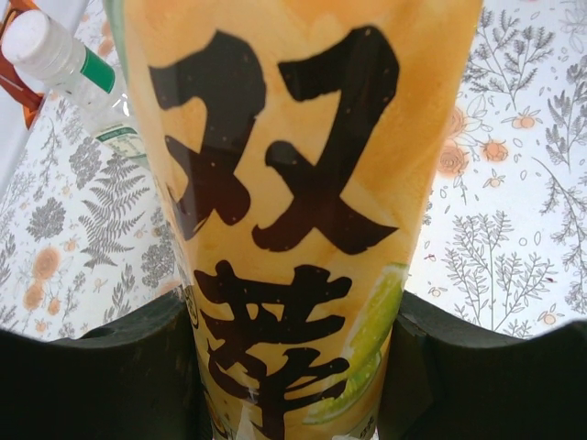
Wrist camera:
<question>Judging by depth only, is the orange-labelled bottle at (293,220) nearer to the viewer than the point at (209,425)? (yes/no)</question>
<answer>Yes.</answer>
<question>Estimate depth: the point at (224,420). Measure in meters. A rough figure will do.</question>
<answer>0.09</answer>
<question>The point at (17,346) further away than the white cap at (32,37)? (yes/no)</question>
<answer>No.</answer>
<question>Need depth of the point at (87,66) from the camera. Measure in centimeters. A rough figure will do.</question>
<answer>25</answer>
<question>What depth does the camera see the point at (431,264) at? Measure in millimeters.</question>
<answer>312</answer>
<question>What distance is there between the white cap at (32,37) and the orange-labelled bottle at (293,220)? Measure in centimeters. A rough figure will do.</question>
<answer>26</answer>
